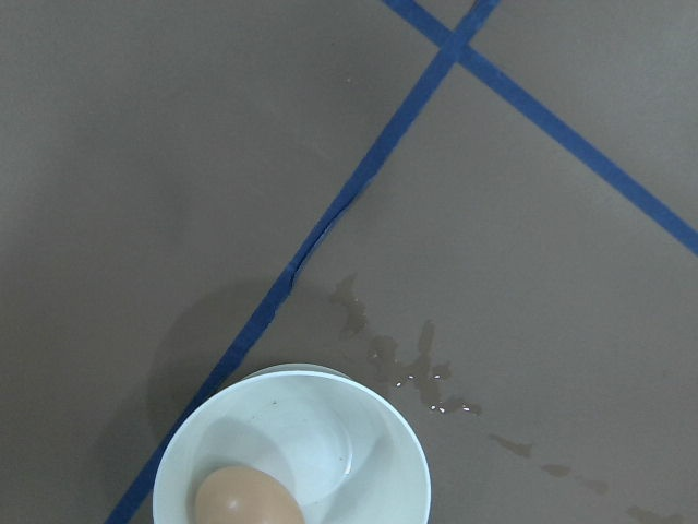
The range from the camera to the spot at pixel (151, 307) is 25 cm.
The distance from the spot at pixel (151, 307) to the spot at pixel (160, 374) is 3 cm.
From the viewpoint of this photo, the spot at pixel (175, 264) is 25 cm away.
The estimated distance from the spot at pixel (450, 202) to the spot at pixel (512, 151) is 4 cm.
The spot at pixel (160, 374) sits 26 cm from the camera.
